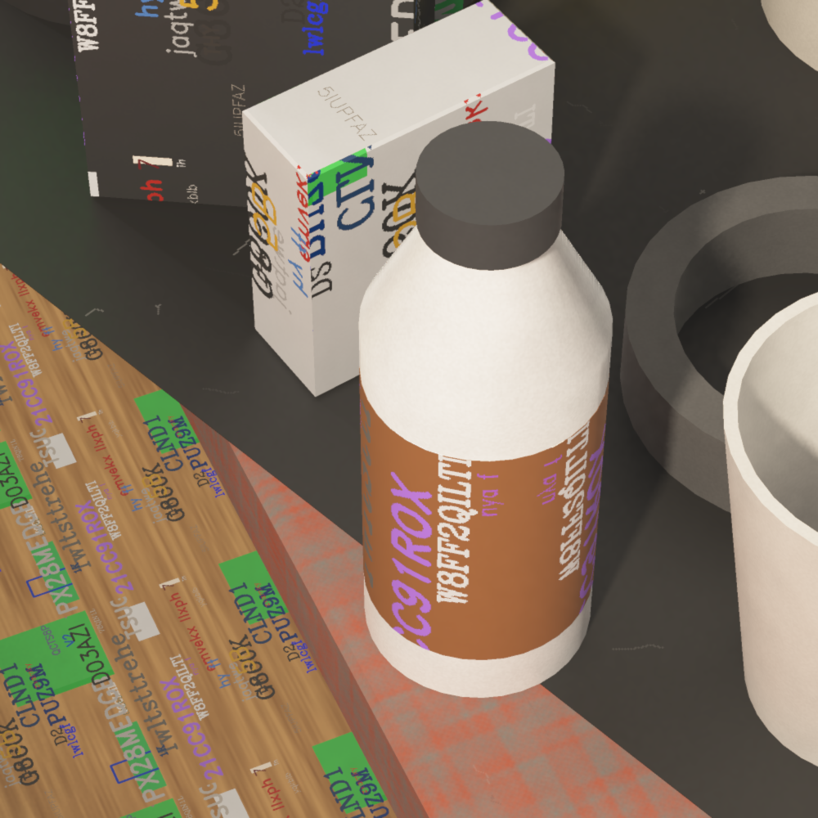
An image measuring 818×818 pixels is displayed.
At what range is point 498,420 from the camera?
0.597m

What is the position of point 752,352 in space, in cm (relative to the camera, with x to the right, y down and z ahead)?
(7.4, -1.2, 62.0)

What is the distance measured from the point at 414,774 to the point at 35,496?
1.228 metres

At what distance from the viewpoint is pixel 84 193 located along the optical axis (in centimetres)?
78.1

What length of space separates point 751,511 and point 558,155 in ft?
0.281

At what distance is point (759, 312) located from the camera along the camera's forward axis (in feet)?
2.468

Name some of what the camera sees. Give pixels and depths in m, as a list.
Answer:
- bottle (483,422): 0.597 m

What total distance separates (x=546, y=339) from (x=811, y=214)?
6.84 inches

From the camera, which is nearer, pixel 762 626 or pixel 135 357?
pixel 762 626

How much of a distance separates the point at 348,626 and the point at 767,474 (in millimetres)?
109

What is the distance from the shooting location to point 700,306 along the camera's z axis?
75.3 centimetres

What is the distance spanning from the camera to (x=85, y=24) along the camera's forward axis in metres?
0.732

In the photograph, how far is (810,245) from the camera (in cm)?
75.4

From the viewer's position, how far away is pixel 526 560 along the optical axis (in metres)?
0.635

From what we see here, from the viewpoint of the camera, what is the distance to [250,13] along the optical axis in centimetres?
72.4

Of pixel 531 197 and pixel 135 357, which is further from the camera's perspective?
pixel 135 357

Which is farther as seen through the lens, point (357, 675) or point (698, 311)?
point (698, 311)

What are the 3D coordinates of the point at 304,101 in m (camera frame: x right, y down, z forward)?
(-0.025, -0.074, 0.690)
